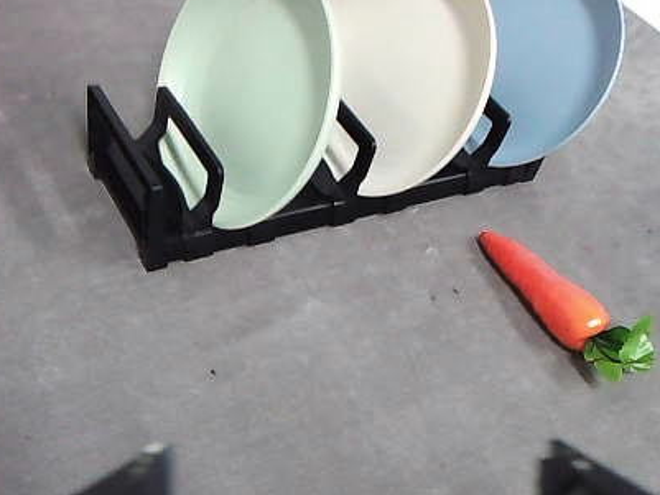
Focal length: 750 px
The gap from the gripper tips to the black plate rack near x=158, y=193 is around 395 mm.
